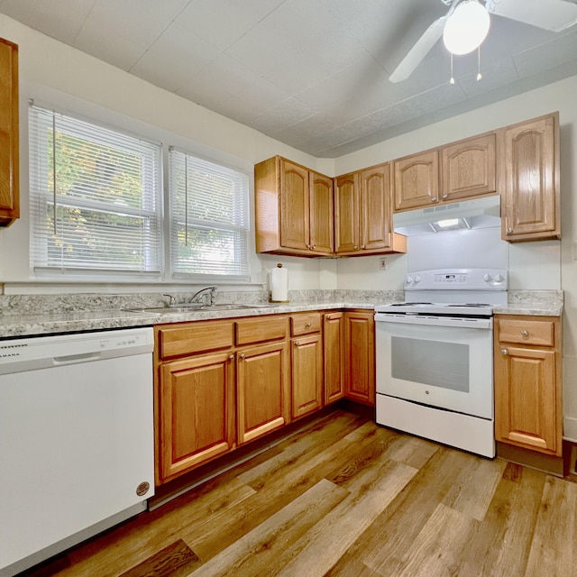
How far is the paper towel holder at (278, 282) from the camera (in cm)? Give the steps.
Opposite edges: (279, 262), (278, 302)
Real size ≈ 35.8 cm
Size in pixels = √((279 − 278)² + (302 − 262)²) = 40 px
Focal length ≈ 320 px
Depth = focal length × real size ÷ size in pixels = 320 × 35.8 ÷ 40 = 286.4 cm
